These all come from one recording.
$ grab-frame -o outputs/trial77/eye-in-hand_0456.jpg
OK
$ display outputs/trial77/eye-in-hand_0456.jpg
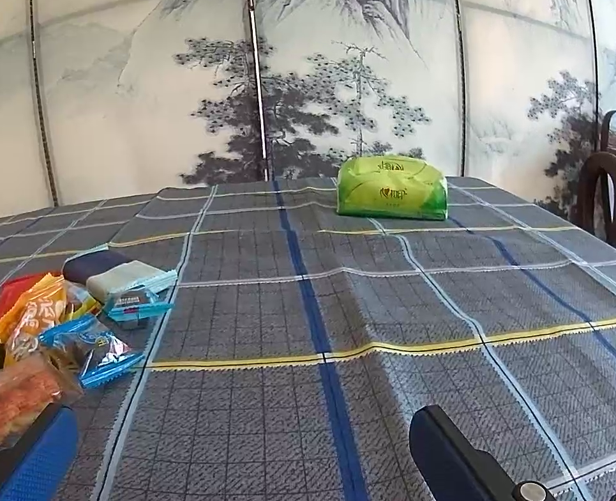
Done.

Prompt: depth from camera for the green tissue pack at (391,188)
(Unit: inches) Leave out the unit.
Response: 18

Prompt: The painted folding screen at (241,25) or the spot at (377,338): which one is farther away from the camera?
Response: painted folding screen at (241,25)

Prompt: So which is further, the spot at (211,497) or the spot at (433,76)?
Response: spot at (433,76)

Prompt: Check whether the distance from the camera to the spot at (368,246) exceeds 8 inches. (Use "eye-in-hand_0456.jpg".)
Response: yes

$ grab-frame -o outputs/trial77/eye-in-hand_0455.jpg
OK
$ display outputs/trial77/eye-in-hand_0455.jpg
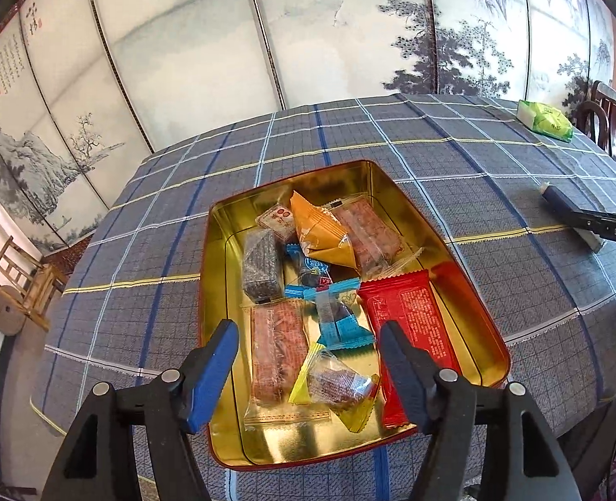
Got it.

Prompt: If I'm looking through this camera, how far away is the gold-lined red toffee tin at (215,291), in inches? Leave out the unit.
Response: 8

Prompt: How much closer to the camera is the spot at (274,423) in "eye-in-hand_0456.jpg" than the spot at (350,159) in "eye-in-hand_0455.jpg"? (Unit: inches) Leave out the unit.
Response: 7

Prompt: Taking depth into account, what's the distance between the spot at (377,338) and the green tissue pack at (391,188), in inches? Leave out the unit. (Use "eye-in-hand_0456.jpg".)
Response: 10

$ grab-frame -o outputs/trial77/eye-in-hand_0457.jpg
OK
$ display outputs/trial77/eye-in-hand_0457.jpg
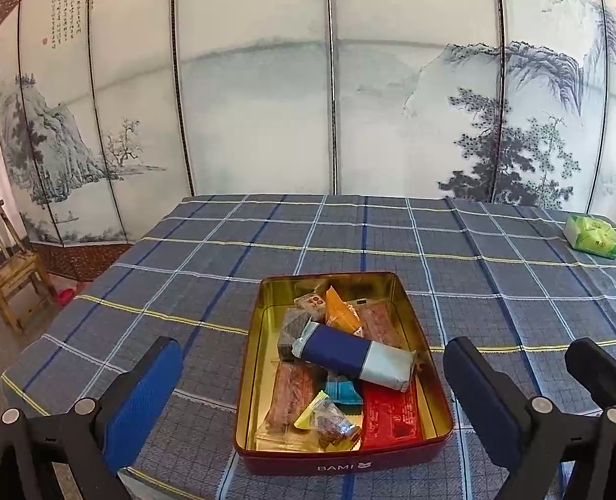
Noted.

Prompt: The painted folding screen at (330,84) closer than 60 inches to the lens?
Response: yes

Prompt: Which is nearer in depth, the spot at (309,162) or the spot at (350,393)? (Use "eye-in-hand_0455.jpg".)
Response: spot at (350,393)

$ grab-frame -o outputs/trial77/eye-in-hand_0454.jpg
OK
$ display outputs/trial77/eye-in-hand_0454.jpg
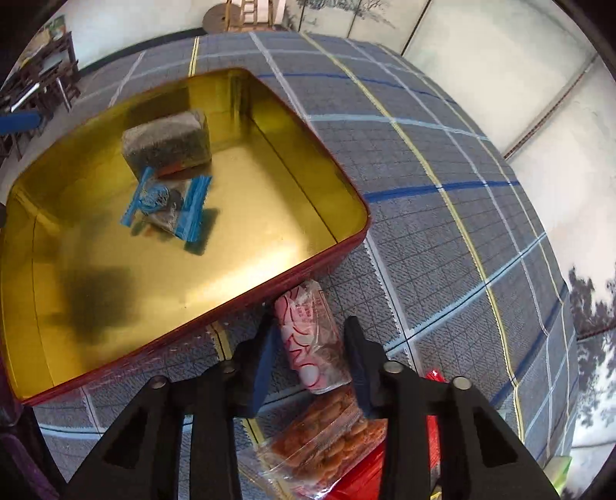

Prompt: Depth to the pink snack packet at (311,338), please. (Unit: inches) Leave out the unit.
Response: 4

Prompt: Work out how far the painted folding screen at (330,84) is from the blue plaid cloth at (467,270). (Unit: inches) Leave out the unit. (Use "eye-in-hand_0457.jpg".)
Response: 25

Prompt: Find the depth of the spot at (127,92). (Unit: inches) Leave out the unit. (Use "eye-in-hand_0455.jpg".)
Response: 23

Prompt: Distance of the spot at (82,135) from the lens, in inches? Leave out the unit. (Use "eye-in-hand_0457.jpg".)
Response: 41

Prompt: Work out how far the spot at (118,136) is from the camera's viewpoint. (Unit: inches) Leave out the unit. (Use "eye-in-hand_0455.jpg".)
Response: 28

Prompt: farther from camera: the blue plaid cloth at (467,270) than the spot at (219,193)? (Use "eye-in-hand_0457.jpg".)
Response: no

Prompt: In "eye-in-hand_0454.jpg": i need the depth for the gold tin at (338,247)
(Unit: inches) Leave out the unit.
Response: 4

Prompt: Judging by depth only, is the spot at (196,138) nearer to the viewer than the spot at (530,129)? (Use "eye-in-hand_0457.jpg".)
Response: no

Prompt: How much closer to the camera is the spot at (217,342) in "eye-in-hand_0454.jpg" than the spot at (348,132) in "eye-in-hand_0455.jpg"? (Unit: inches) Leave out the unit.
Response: 12

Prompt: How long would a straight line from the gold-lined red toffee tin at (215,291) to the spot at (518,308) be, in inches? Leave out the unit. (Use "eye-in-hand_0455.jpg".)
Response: 10

